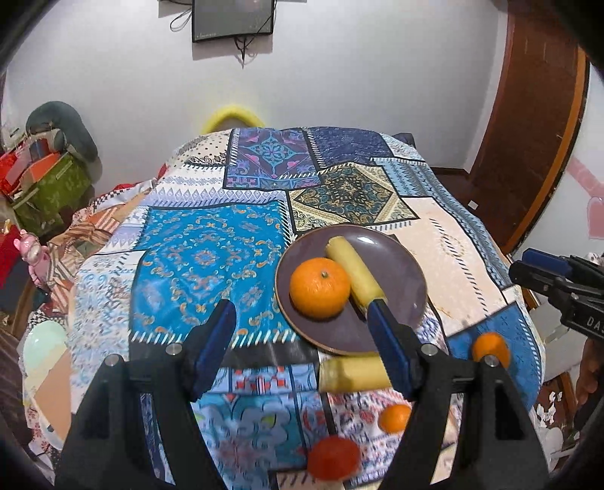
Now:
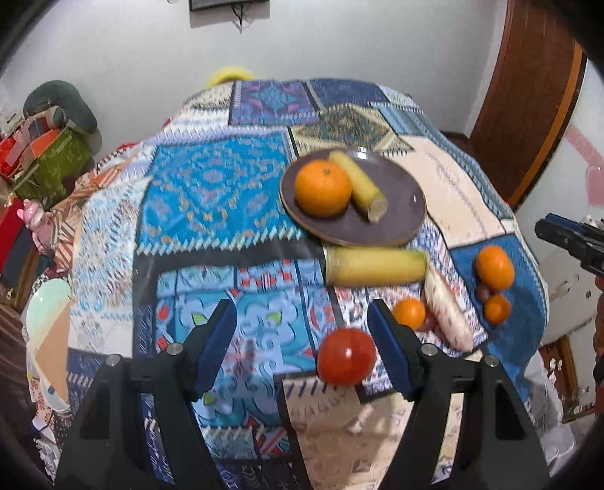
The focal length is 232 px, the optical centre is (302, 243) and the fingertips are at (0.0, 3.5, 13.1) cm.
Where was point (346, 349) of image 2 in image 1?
[334, 454]
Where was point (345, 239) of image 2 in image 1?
[340, 348]
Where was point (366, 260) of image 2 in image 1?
[360, 372]
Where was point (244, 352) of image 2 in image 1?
[240, 452]
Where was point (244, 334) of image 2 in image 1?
[240, 437]
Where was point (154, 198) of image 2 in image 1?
[144, 283]
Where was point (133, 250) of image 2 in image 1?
[128, 337]
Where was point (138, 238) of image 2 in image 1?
[132, 325]
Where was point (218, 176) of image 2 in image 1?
[210, 259]
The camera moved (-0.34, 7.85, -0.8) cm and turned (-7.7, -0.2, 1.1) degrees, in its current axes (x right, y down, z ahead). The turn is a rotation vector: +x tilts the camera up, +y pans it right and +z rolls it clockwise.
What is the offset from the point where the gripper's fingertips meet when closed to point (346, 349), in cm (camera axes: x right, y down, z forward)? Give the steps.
Same point in image 1: (334, 454)
Lens distortion: too large to triangulate
Estimated depth ≈ 15.0 cm
Right of the camera ≈ 3.1 cm
Down from the camera ≈ 7.6 cm
From the fingertips = (right, down, depth) − fingertips = (3.1, 7.6, 15.0) − (0.0, 3.5, 13.1) = (3.1, 4.1, 1.9) cm
Between the fingers? no
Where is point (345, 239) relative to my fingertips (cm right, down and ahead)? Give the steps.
Same point in image 1: (340, 348)
Lens distortion: too large to triangulate
Estimated depth ≈ 23.9 cm
Right of the camera = (x − centre x) × depth / focal length = (345 − 302) × 23.9 / 232 = 4.4 cm
Down from the camera = (y − centre y) × depth / focal length = (239 − 243) × 23.9 / 232 = -0.4 cm
From the fingertips = (right, down, depth) − fingertips = (4.4, -0.4, 23.9) − (0.0, 3.5, 13.1) = (4.4, -3.9, 10.8) cm
Between the fingers? no
